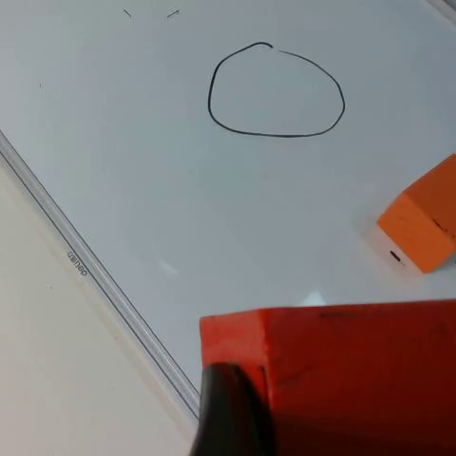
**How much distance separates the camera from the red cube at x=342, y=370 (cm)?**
10.7

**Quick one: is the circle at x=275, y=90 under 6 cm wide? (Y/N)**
N

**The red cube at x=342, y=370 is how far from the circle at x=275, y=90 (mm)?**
400

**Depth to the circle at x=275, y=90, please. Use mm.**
474

